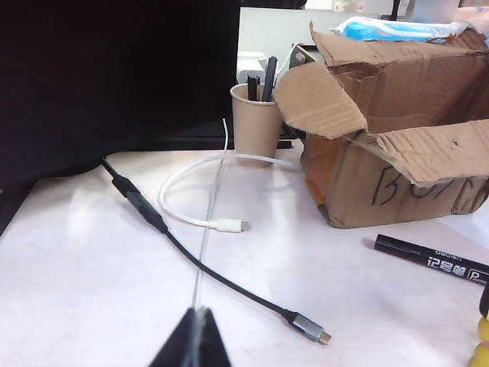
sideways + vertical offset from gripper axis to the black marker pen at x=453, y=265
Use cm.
Right by 19.7 cm, down by 14.7 cm.
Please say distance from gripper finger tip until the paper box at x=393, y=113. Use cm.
37.7 cm.
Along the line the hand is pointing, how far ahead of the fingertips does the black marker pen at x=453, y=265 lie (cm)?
18.1 cm.
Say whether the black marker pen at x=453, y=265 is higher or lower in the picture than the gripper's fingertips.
Higher.
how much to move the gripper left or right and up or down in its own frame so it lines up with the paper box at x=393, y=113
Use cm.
Right by 17.9 cm, down by 6.1 cm.
